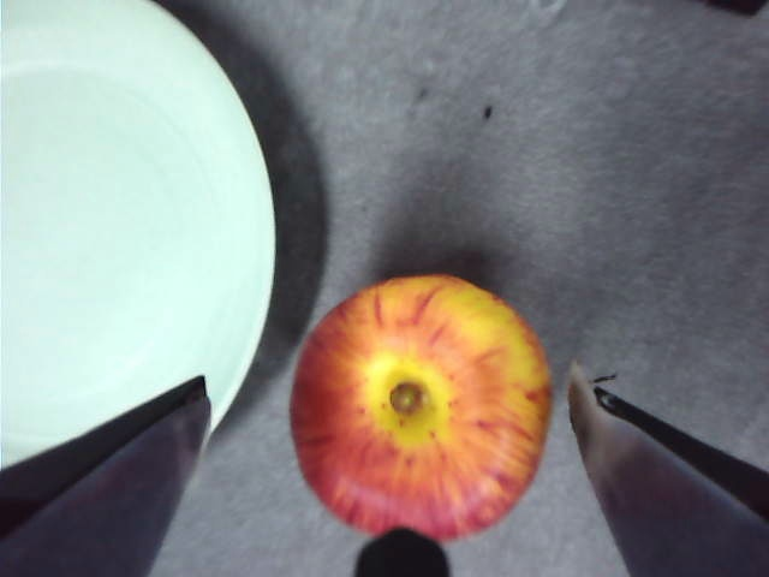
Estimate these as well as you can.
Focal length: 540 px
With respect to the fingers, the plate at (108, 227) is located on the left.
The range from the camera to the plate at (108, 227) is 8.0 inches.
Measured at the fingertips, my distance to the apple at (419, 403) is 0.3 inches.
